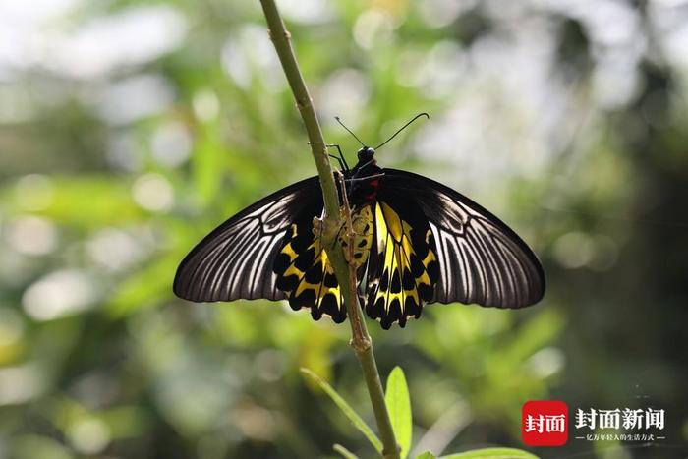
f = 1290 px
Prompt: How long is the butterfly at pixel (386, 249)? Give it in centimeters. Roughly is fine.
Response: About 13 cm.

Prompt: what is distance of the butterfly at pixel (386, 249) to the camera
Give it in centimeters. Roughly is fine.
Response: About 49 cm.

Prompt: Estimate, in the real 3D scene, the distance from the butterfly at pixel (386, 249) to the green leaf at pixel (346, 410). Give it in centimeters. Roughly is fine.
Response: About 7 cm.

